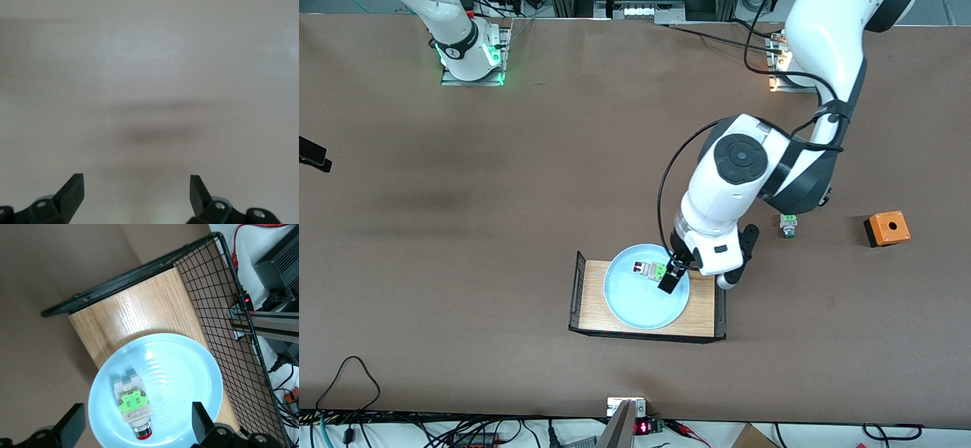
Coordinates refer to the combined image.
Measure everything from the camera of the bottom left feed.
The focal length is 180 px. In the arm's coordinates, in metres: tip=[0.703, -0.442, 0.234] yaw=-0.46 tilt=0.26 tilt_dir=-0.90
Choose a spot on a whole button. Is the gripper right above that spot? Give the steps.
Whole button: at (132, 403)
Spot straight below the gripper: (129, 375)
Offset right in the image: about 0.001 m
Offset up in the image: about -0.031 m
Image right, in the arm's axes = (cos(yaw), sin(yaw)) = (cos(-0.46), sin(-0.46)) = (0.896, -0.444)
Image up, in the arm's axes = (-sin(yaw), cos(yaw)) = (0.444, 0.896)
Move = offset right * image right + offset up * image up = 0.001 * (0.896, -0.444) + (-0.031) * (0.444, 0.896) = (-0.013, -0.028) m
Goal = tip + move = (0.703, -0.442) + (-0.013, -0.028) = (0.690, -0.470) m
Length of the move = sqrt((-0.013)^2 + (-0.028)^2) = 0.031 m
Lined up (within 0.02 m)? 0.031 >= 0.02, so no
